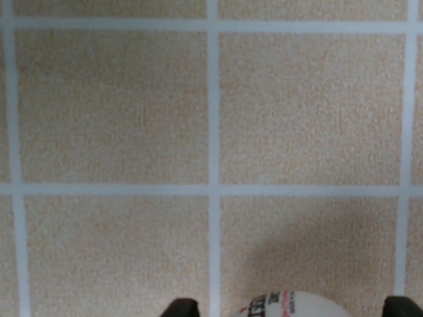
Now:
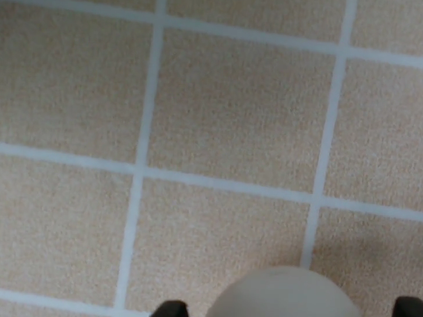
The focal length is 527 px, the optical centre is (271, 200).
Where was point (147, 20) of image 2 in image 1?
[6, 191]
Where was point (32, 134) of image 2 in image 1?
out of view
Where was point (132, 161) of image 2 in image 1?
out of view
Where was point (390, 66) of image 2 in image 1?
[265, 197]
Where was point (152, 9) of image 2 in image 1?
[9, 180]
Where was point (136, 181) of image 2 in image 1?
out of view
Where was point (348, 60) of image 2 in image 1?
[221, 198]
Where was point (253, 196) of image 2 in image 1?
out of view
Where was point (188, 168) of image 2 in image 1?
out of view
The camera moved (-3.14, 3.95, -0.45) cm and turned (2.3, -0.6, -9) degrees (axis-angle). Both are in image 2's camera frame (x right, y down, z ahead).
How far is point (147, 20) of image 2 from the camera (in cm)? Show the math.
Same point in image 1: (6, 191)
Lens distortion: small
With the camera's turn undone = (6, 191) rotated by (-2.3, 0.6, 9) degrees = (16, 171)
Parallax in y = 171 − 20 = 151 px
Pixels from centre = 171 − 200 = -29 px
Depth = (focal length × move down − pixels from centre × move ahead) / parallax = (527 × 3.95 − (-29) × (-0.45)) / 151 = (2081.65 − 13.05) / 151 = 2068.6 / 151 = 13.7 cm
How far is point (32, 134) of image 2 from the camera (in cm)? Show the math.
Same point in image 1: out of view, so can't triangulate
Depth by eye ≈ 14.0 cm
